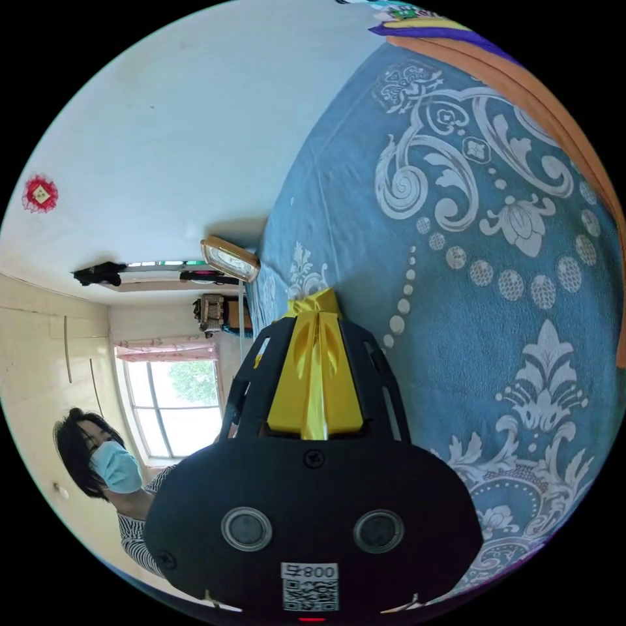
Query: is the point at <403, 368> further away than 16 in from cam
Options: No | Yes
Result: No
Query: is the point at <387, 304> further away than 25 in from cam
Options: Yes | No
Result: No
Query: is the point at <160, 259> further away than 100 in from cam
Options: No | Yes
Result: No
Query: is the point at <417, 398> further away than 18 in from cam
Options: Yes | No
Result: No
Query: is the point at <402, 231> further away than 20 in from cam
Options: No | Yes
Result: No
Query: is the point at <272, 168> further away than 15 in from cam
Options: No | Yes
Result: Yes
